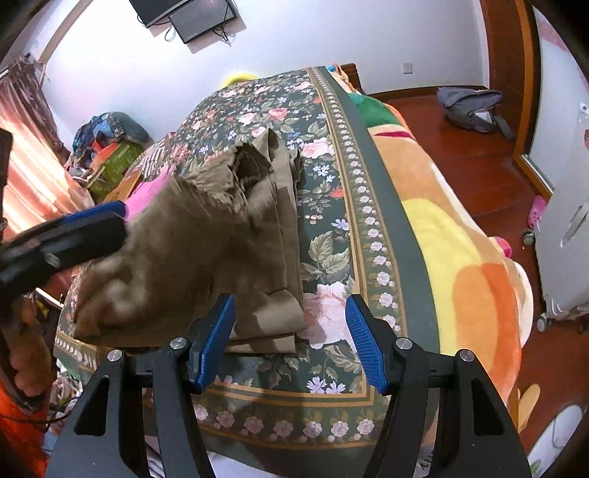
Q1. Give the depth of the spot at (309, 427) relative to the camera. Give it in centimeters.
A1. 10.3 centimeters

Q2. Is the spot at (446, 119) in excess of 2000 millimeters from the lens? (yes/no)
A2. No

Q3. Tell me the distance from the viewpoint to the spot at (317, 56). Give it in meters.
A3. 1.167 meters

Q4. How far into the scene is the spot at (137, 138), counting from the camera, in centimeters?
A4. 144.4 centimeters

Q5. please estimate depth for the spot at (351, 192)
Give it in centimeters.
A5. 26.4 centimeters

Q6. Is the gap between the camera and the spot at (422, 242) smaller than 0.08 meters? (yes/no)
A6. No

